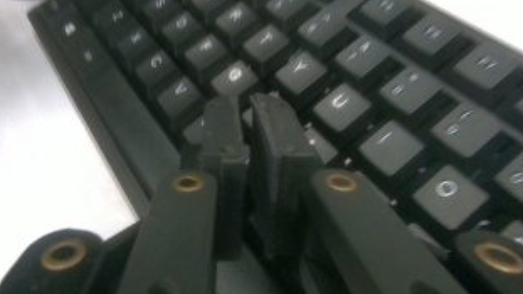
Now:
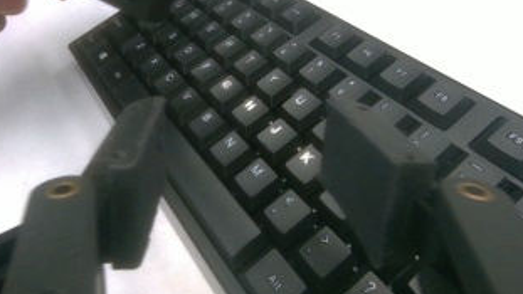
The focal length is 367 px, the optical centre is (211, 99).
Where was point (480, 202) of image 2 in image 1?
on the gripper
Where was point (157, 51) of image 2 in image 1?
[140, 23]
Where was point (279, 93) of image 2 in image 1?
[307, 87]
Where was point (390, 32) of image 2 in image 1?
[449, 0]
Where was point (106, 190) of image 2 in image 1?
on the gripper
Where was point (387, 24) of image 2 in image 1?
out of view
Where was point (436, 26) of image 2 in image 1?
out of view
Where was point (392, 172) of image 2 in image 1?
on the gripper
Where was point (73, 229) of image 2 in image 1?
on the gripper
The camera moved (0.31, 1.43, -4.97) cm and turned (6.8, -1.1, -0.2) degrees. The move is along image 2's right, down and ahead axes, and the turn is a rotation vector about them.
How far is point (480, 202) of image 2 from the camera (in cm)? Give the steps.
In image 1: it moves with the camera, so can't triangulate
Depth by eye ≈ 6.2 cm
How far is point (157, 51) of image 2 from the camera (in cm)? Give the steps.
In image 1: (140, 23)
Lens distortion: small
Corrected for the turn = (140, 23) rotated by (-6.8, 1.1, 0.2) degrees = (149, 67)
Shift in y = 67 - 51 = 16 px
Pixels from centre = 67 - 99 = -32 px
Depth = (focal length × move down - pixels from centre × move ahead) / shift = (367 × 1.43 - (-32) × (-4.97)) / 16 = (524.81 - 159.04) / 16 = 365.77 / 16 = 22.9 cm
